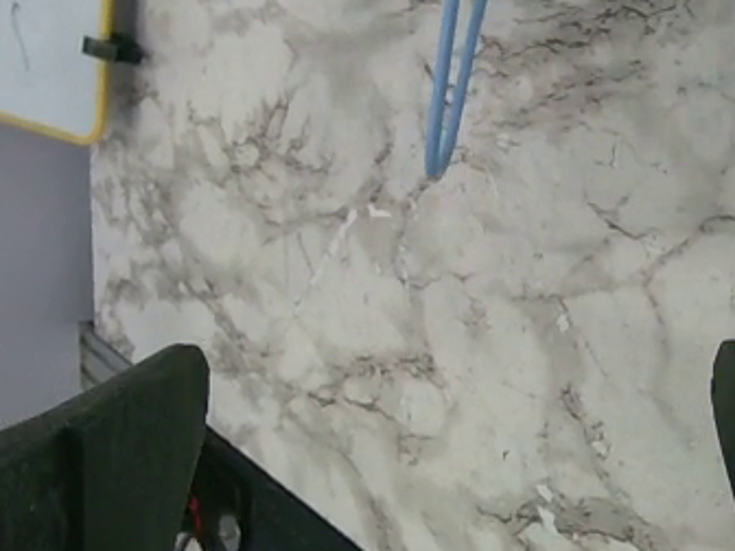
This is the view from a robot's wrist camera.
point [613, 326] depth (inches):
11
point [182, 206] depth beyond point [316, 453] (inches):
6
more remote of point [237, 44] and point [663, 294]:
point [237, 44]
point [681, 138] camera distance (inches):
10
